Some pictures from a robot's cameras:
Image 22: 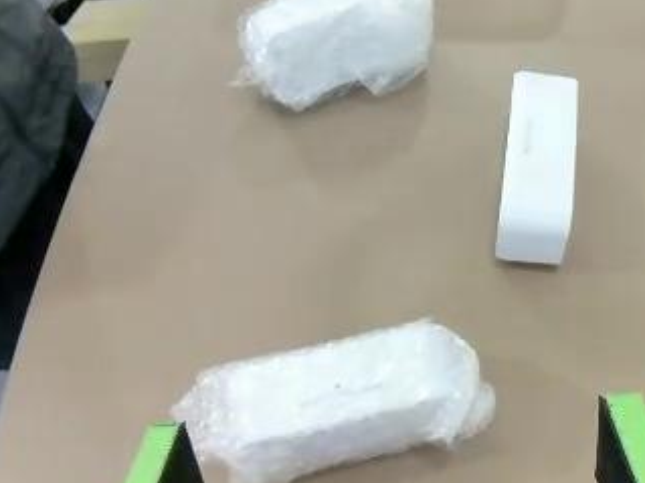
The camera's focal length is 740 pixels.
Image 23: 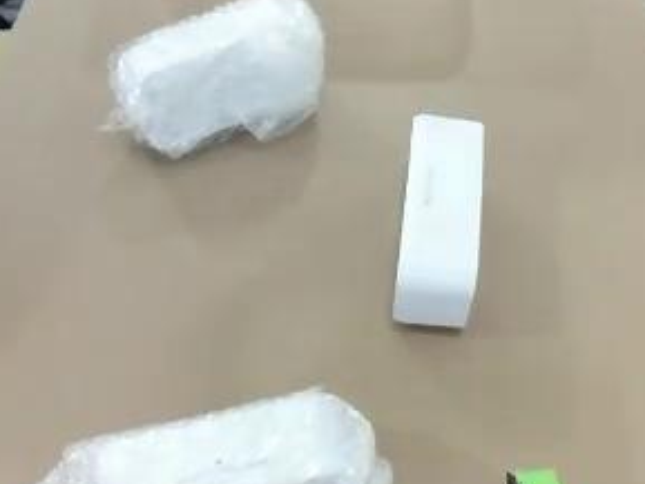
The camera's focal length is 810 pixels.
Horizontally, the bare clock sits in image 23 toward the right.
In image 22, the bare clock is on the right.
